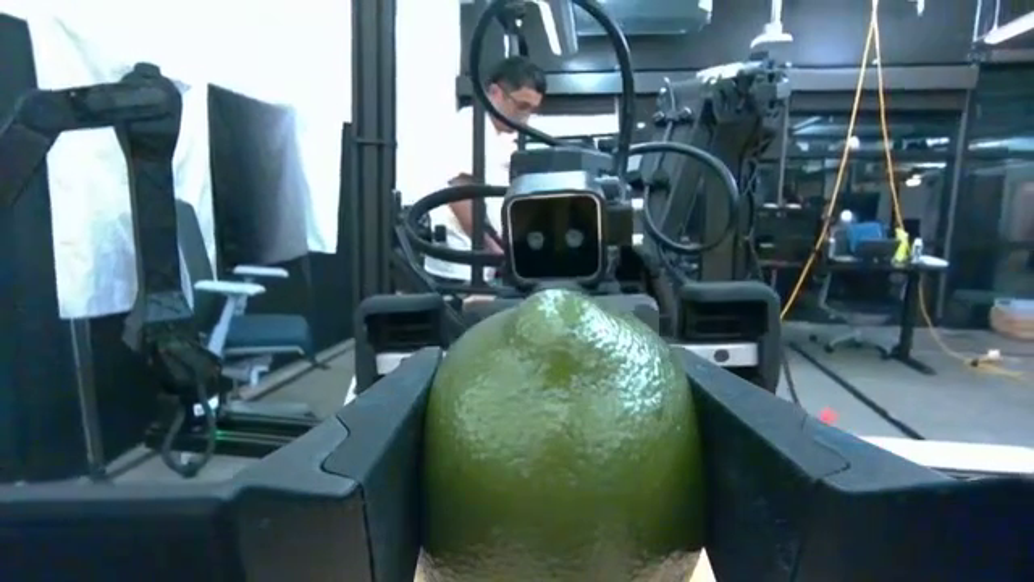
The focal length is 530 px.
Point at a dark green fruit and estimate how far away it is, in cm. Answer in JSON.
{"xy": [566, 482], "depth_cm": 7.7}
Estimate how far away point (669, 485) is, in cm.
8.1
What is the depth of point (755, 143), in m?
0.454
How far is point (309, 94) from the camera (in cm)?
323.5
